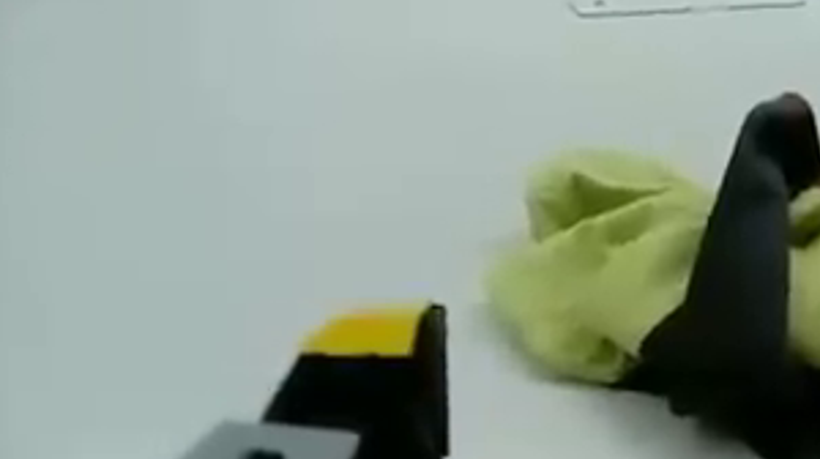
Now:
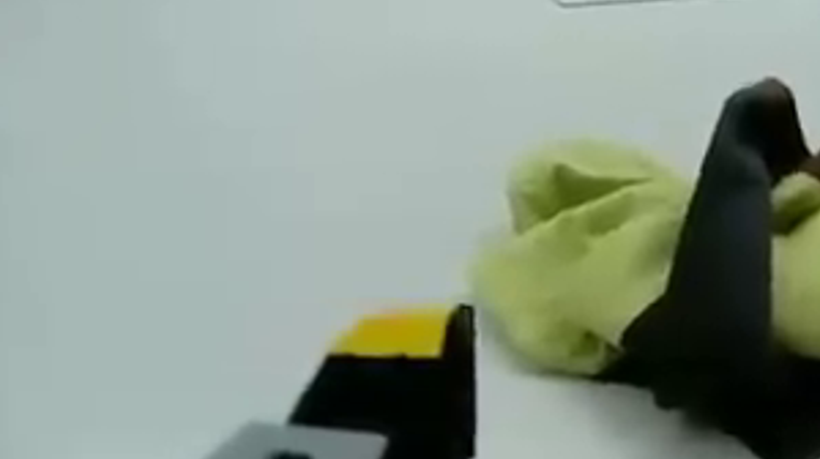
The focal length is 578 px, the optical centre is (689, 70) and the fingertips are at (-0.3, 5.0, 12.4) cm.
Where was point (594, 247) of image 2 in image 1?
[613, 256]
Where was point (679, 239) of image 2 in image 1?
[699, 249]
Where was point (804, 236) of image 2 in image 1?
out of view
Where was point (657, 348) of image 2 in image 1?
[675, 357]
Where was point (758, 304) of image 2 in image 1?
[776, 315]
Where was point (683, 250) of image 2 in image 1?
[703, 261]
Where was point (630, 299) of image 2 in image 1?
[648, 308]
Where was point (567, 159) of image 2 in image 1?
[585, 169]
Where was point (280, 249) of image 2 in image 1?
[290, 251]
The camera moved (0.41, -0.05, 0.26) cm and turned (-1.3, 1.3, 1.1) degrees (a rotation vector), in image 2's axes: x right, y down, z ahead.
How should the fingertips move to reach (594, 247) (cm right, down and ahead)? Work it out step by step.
Match in image 1: (613, 256)
Lens distortion: small
With the camera's turn undone = (613, 256) rotated by (1.3, -1.3, -1.1) degrees = (604, 244)
Parallax in x = 604 - 594 = 10 px
Pixels from centre = 604 - 689 = -85 px
Depth = (focal length * move right - pixels from centre * move ahead) / parallax = (578 * 0.41 - (-85) * 0.26) / 10 = (236.98 - (-22.1)) / 10 = 259.08 / 10 = 25.9 cm
Right of the camera: about -4.4 cm
Down from the camera: about 8.3 cm
Offset = (right, down, depth) - fingertips = (-4.4, 8.3, 25.9) - (-0.3, 5.0, 12.4) = (-4.1, 3.3, 13.5) cm
Is that point where the fingertips would close? no
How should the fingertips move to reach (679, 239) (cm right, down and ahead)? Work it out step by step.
Match in image 1: (699, 249)
Lens distortion: too large to triangulate
Estimated depth: about 21.6 cm
Right of the camera: about -0.4 cm
Down from the camera: about 6.5 cm
Offset = (right, down, depth) - fingertips = (-0.4, 6.5, 21.6) - (-0.3, 5.0, 12.4) = (-0.1, 1.5, 9.2) cm
Is that point where the fingertips would close? no
